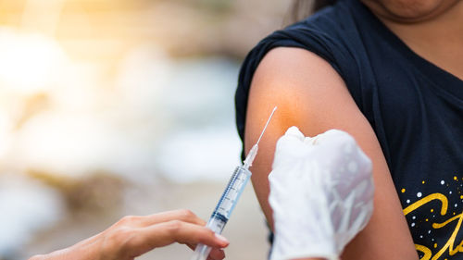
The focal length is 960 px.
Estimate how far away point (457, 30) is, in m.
0.821
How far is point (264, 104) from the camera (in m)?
0.746
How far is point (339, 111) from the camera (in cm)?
71.7
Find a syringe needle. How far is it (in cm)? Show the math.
Location: (256, 146)
Opposite edges: (245, 167), (276, 106)
Size in pixels = √((276 - 245)² + (167 - 106)²) = 68 px
Actual size ≈ 5.0 cm
Depth = focal length × actual size / size in pixels = 960 × 5.0 / 68 = 70.6 cm
